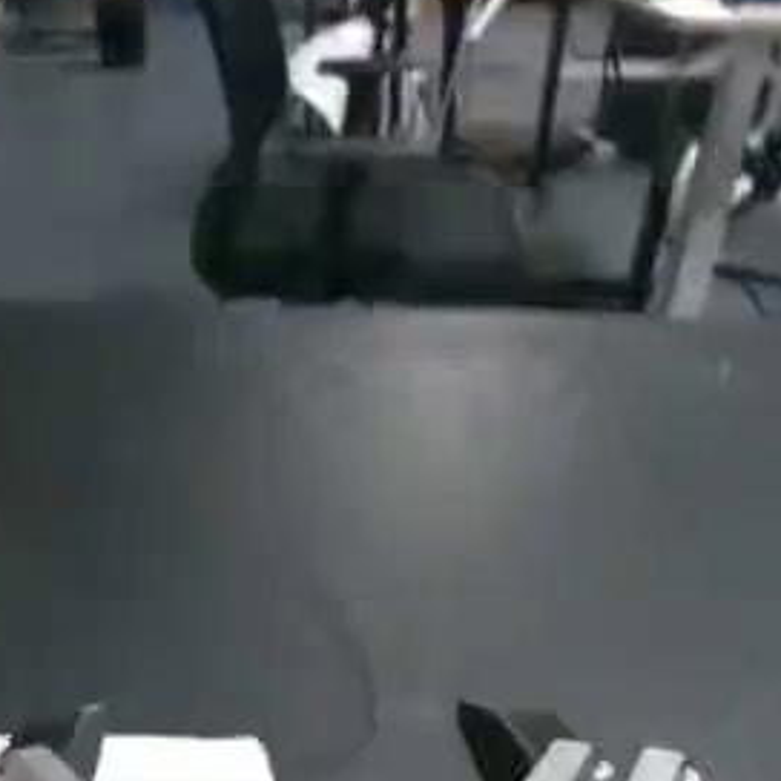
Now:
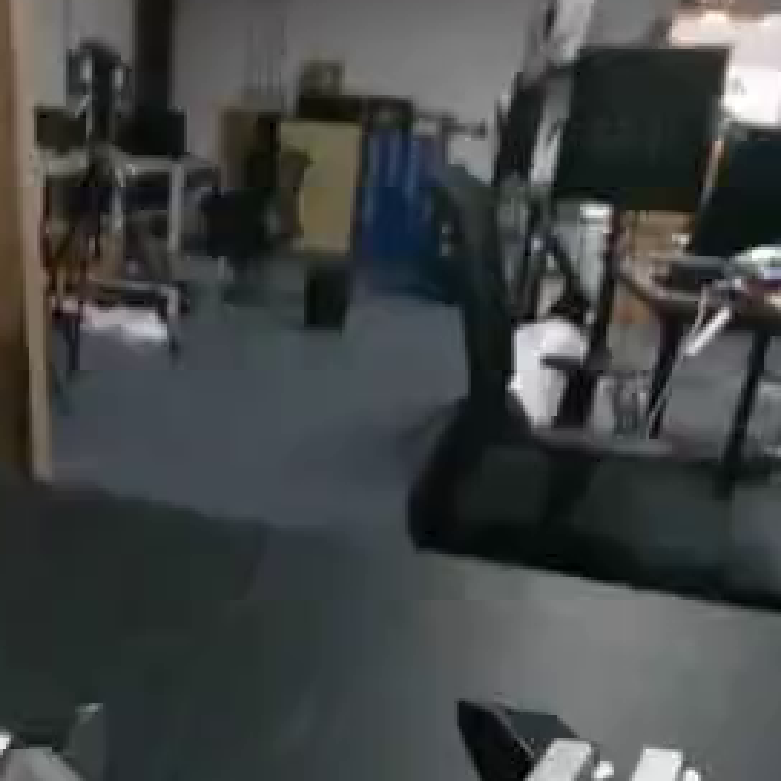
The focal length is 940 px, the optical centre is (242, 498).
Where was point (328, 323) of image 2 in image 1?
[127, 59]
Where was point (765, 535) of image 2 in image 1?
[568, 225]
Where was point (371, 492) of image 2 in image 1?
[182, 240]
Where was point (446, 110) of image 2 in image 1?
out of view
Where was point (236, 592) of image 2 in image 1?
out of view
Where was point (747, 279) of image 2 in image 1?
out of view
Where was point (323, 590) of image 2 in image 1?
out of view
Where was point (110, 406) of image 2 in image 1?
out of view
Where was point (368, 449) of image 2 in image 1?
[176, 194]
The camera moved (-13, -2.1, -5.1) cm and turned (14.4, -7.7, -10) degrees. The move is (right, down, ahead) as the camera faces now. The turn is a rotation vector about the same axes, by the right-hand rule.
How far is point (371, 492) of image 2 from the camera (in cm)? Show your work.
Match in image 1: (182, 240)
Lens distortion: small
Corrected for the turn = (182, 240) rotated by (-14.4, 7.7, 10) degrees = (332, 486)
Parallax in x = 332 − 371 = -39 px
Pixels from centre = 332 − 242 = 90 px
Depth = (focal length × move right − pixels from centre × move ahead) / parallax = (940 × (-13) − 90 × (-5.1)) / (-39) = (-12220 − (-459)) / (-39) = -11761 / (-39) = 301.6 cm
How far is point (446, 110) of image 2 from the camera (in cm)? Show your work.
Match in image 1: out of view, so can't triangulate
Depth ≈ 680.3 cm
